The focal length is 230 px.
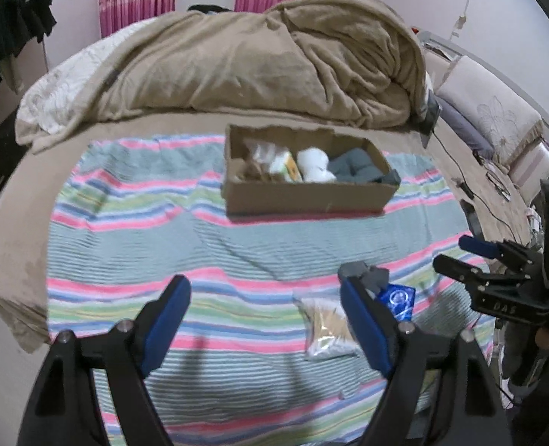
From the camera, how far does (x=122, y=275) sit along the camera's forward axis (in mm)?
238

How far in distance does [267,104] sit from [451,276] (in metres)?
0.516

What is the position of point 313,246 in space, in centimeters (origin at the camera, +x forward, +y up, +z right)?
(30.4, -3.0, 5.2)

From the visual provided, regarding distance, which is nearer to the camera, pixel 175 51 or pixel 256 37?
pixel 175 51

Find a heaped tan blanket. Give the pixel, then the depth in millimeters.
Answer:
[265, 58], 444 millimeters

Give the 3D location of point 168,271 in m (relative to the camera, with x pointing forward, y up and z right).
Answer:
(0.237, -0.055, -0.118)

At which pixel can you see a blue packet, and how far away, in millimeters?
[397, 300], 273 millimeters

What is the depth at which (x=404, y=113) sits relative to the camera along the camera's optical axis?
613mm

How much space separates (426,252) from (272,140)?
0.315m

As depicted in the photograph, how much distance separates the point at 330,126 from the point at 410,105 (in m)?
0.381

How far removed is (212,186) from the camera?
0.332m

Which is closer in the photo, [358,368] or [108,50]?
[358,368]

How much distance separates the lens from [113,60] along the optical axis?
1.202 ft

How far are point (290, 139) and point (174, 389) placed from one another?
367 millimetres

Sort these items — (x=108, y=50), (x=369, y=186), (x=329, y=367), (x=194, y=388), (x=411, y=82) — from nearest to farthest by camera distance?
(x=194, y=388) → (x=329, y=367) → (x=369, y=186) → (x=108, y=50) → (x=411, y=82)

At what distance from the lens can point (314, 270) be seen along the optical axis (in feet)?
0.962

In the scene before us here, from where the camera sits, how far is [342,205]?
33.3 cm

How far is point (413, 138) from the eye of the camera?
691mm

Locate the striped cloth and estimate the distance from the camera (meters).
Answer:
[132, 240], 0.267 meters

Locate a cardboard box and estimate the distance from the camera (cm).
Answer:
(303,198), 30.2 cm

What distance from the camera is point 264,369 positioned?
0.626ft
